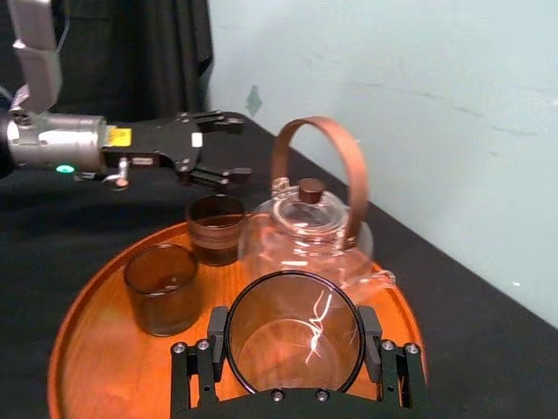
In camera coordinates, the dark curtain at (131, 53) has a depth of 93 centimetres.
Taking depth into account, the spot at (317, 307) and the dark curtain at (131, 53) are 99 centimetres apart.
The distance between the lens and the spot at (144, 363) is 30 centimetres.
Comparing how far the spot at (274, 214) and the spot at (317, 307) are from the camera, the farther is the spot at (274, 214).
